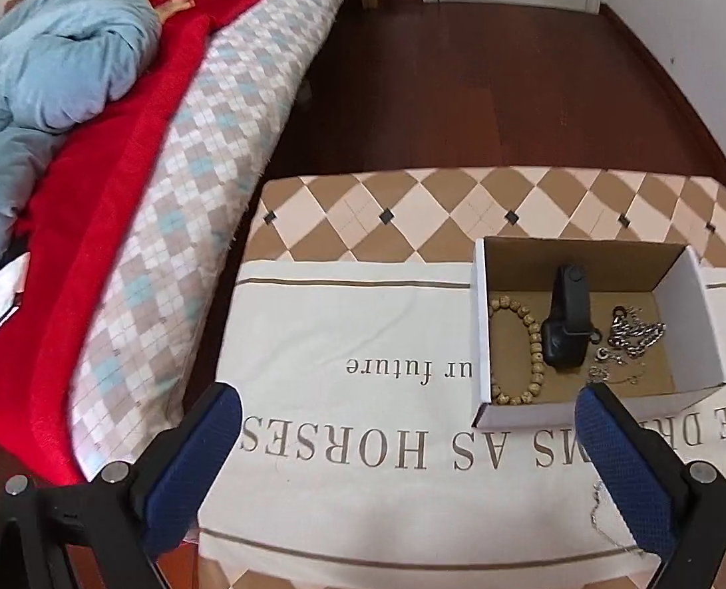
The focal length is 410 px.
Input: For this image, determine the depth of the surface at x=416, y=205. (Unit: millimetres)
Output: 391 millimetres
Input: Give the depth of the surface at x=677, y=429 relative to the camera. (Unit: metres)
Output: 0.243 metres
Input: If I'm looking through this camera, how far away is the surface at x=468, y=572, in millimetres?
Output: 227 millimetres
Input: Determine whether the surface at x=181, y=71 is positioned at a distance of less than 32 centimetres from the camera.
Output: no
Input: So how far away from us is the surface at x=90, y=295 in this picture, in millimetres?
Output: 342 millimetres
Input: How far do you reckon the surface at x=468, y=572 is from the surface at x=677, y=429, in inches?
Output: 7.8 inches
